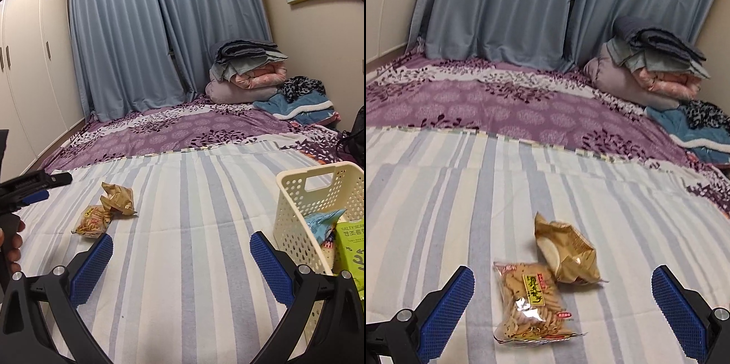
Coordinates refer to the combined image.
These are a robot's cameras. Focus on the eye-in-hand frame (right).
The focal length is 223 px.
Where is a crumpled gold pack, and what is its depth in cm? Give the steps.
Pixel: (567, 251)
Edges: (545, 260), (585, 238)
Size in the image = sqrt((585 - 545)^2 + (260 - 238)^2) = 46 px
Real size ≈ 4.9 cm
Depth = focal length * real size / size in the image = 223 * 4.9 / 46 = 23.8 cm
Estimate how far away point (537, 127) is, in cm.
66.0
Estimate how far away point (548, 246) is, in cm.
24.1
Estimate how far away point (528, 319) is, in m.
0.173
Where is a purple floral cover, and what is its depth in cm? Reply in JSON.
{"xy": [491, 103], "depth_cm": 68.4}
